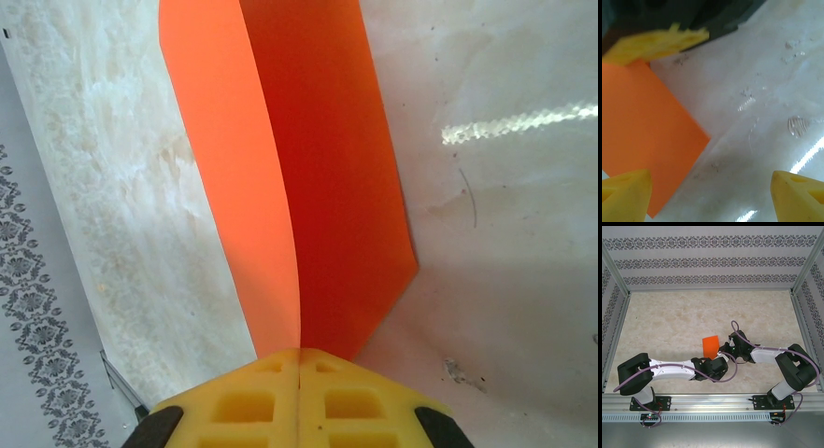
Tell the distance of the fingers tips to the folded orange sheet at (x=318, y=186).
Answer:
About 4.6 centimeters
